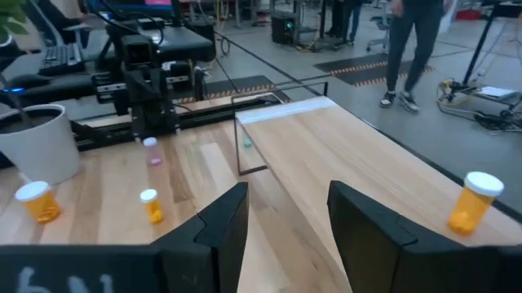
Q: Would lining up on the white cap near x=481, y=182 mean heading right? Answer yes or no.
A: yes
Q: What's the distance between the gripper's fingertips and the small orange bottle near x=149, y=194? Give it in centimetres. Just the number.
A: 39.7
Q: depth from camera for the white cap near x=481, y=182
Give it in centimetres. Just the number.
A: 23.0
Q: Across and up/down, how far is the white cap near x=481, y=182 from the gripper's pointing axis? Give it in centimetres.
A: right by 18.0 and down by 5.4
